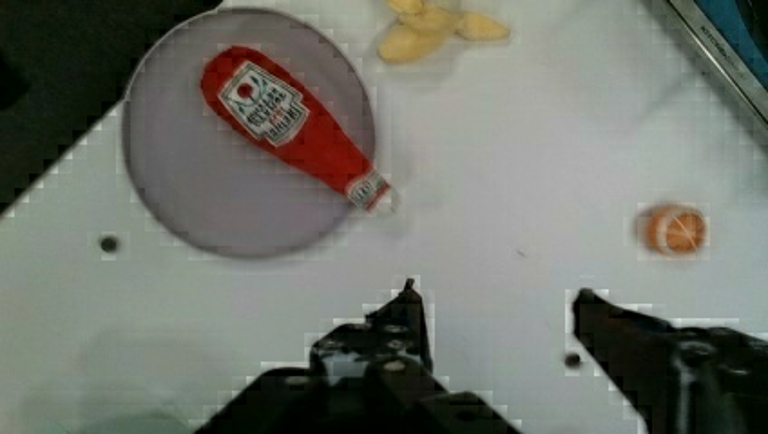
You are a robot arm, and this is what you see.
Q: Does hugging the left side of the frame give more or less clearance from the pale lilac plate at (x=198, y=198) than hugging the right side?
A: Less.
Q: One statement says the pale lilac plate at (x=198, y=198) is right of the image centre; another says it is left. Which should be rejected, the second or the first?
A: The first.
